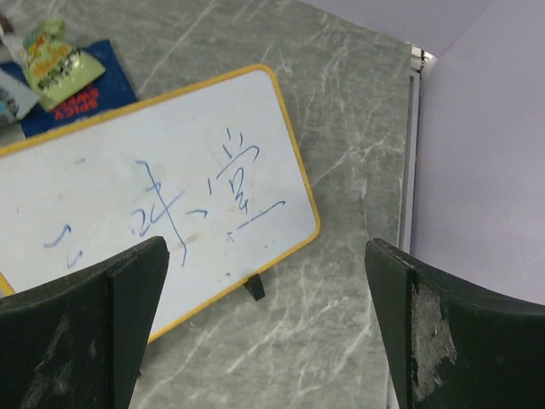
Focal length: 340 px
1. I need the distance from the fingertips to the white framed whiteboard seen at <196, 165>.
19.9 cm
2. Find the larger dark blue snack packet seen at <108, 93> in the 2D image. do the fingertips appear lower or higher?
Lower
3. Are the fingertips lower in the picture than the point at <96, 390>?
No
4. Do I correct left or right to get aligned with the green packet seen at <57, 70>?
Left
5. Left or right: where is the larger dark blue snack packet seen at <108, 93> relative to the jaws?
Left
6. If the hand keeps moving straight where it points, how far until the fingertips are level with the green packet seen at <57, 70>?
29.9 cm
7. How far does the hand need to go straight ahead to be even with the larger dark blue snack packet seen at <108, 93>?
29.5 cm
